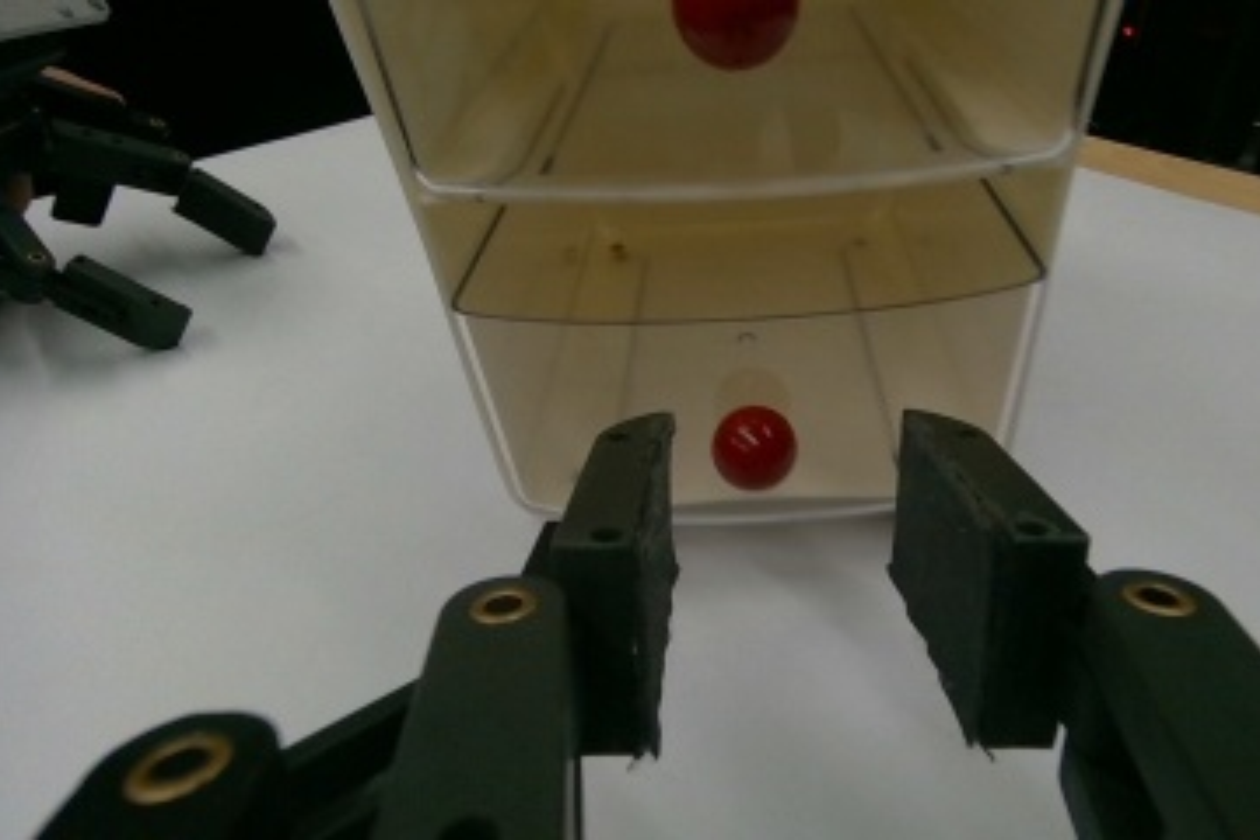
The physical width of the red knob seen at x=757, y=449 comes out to 0.7 inches.
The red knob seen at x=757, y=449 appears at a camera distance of 6.0 inches.
